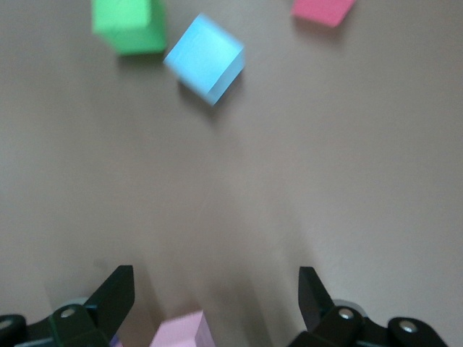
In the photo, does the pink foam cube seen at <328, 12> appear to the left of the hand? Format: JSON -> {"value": false}
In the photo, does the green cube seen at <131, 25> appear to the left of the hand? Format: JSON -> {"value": true}
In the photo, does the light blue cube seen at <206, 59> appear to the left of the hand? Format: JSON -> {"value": true}
